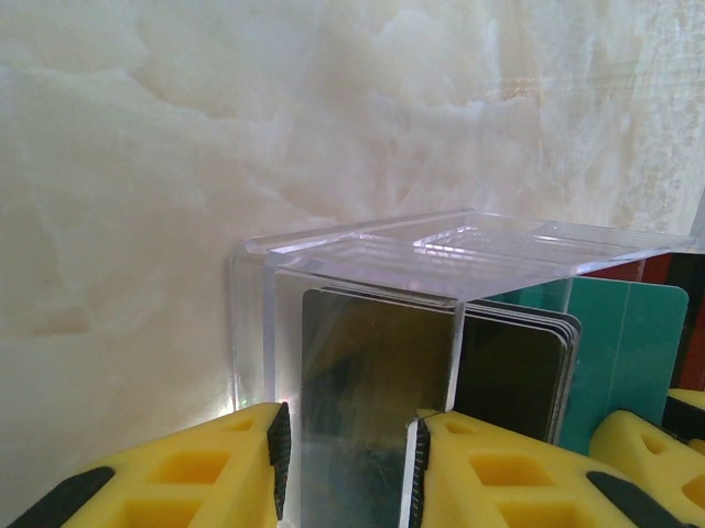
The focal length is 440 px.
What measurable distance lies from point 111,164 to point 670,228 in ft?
1.633

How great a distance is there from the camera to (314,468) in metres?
0.105

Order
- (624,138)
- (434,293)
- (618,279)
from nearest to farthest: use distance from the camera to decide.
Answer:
(434,293) < (618,279) < (624,138)

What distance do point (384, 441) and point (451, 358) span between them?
24mm

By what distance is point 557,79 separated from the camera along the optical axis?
18.1 centimetres

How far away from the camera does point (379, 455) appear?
93 mm

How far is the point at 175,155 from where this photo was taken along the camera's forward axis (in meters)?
0.080

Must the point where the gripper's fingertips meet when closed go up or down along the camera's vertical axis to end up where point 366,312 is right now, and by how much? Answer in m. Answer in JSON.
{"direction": "up", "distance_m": 0.024}

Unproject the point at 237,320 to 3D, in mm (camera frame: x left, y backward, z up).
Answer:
(24, -98, -12)

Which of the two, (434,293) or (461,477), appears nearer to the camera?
(461,477)

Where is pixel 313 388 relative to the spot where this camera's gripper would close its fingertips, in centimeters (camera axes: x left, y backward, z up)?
(0.8, -1.1, 0.5)

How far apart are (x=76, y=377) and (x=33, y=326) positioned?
0.040 feet

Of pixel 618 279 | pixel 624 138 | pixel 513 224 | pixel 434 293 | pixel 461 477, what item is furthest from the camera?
pixel 624 138

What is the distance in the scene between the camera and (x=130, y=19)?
0.070 metres

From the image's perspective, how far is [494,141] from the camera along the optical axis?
0.157 metres

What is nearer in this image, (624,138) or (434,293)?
(434,293)

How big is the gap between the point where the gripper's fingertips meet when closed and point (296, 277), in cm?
3.6

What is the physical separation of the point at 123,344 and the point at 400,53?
0.097 m

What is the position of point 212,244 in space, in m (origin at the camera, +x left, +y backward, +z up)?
(0.027, -0.089, 0.005)

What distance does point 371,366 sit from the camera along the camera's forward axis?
0.093 meters

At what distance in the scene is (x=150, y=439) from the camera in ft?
0.294

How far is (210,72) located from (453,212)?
0.307 feet

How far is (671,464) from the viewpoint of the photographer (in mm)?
91

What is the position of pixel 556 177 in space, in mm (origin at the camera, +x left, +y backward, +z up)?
(-100, -203, 42)

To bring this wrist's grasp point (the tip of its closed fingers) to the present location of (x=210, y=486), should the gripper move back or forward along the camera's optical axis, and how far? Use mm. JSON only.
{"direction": "back", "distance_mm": 34}

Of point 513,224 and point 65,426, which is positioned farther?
point 513,224
